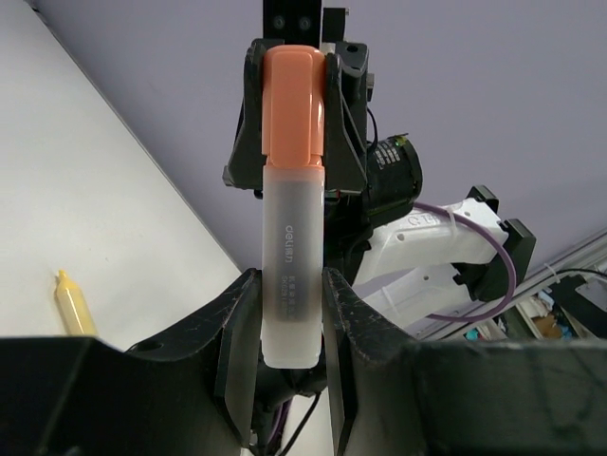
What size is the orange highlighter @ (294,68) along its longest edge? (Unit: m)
At full length, the orange highlighter @ (294,68) measures close to 0.126m.

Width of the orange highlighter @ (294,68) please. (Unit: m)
The physical width of the orange highlighter @ (294,68) comes out to 0.023m.

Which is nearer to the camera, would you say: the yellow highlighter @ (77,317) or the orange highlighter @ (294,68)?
Weighing the yellow highlighter @ (77,317) against the orange highlighter @ (294,68) for camera distance, the nearer is the orange highlighter.

